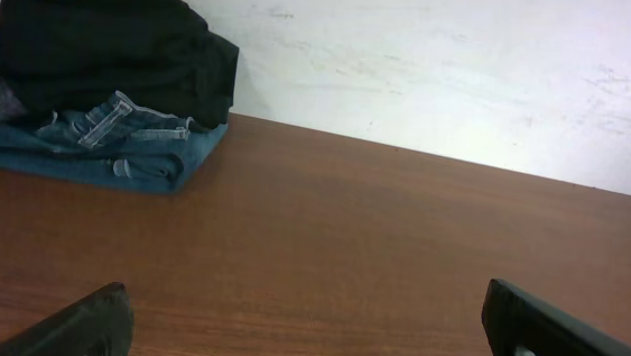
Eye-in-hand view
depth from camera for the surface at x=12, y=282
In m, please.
Roughly 0.266 metres.
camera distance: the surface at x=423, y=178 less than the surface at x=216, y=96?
Nope.
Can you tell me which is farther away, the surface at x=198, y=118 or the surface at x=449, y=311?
The surface at x=198, y=118 is further away.
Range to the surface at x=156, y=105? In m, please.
I'd say 0.386 metres.
